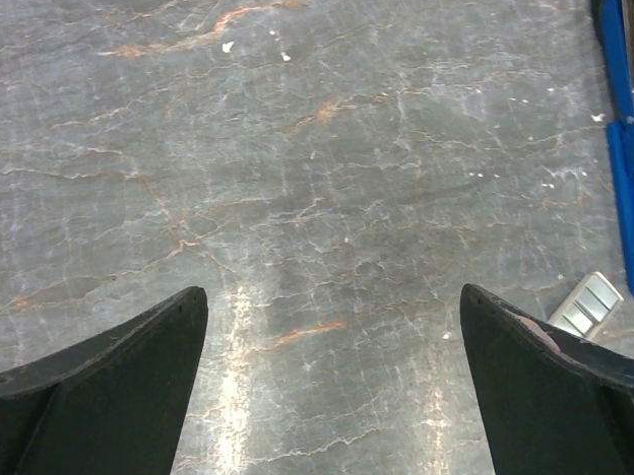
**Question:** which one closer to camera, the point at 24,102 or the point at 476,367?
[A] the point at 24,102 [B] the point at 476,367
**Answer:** B

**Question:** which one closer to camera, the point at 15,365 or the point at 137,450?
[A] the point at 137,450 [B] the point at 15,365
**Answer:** A

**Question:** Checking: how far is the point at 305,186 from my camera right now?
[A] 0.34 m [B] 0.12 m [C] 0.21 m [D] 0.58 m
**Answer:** A

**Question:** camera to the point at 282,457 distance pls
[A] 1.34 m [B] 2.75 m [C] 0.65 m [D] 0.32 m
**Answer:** D

